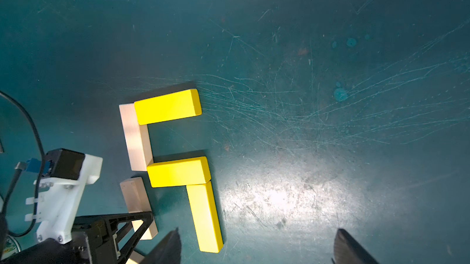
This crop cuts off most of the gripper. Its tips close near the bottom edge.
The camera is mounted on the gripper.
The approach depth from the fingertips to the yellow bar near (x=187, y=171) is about 0.142 meters.
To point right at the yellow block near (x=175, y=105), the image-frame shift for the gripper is up.
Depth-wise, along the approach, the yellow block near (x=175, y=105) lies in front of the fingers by 0.166 meters.
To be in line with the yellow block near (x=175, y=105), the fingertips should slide 0.093 meters left.
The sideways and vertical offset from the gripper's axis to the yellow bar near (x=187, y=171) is 0.083 meters left and 0.058 meters down.
